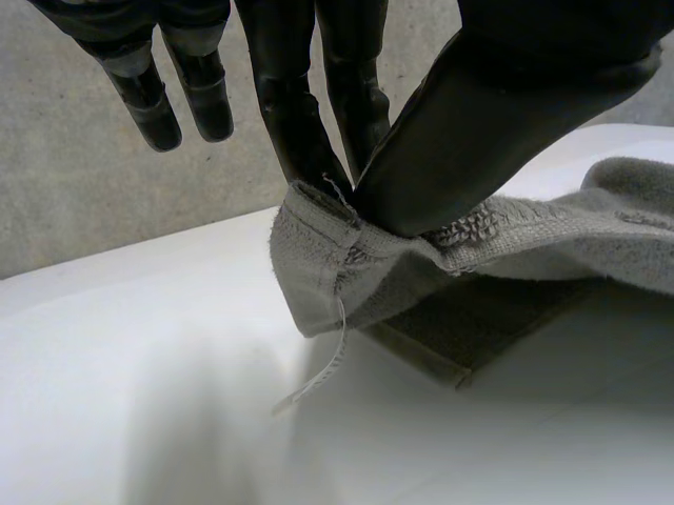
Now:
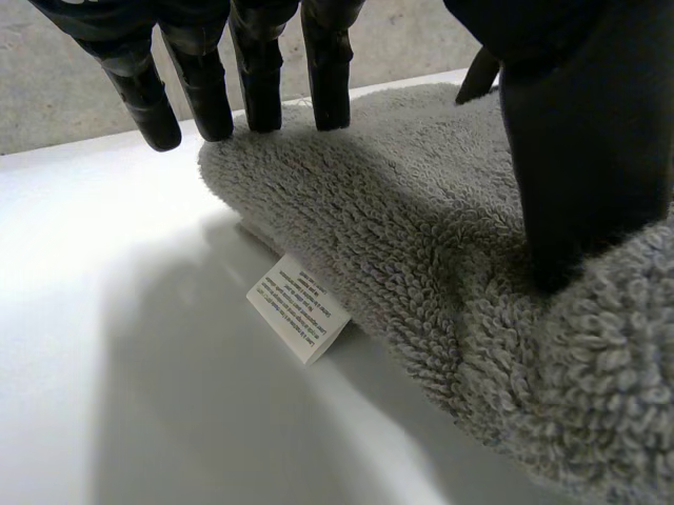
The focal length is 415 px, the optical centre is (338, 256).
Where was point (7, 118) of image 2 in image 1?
[219, 193]
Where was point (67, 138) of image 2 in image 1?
[258, 206]
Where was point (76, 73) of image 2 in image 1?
[271, 154]
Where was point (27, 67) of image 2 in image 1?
[238, 153]
